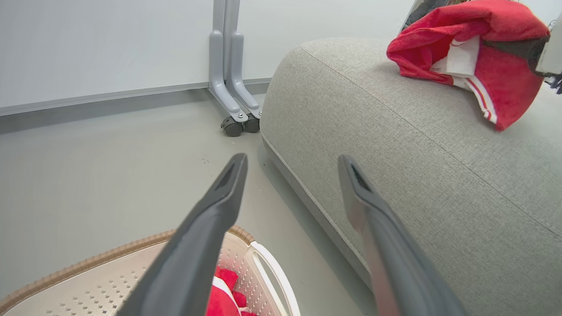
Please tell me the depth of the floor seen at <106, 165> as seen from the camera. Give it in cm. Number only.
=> 51
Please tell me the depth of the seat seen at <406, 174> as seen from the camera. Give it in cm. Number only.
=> 28
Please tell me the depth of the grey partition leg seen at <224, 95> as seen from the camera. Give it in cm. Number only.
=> 69
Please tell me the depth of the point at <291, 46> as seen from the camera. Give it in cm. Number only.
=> 81
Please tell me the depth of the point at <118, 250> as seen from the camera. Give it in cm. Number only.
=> 27
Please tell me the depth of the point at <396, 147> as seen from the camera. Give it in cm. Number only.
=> 29
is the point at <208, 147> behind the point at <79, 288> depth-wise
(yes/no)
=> yes
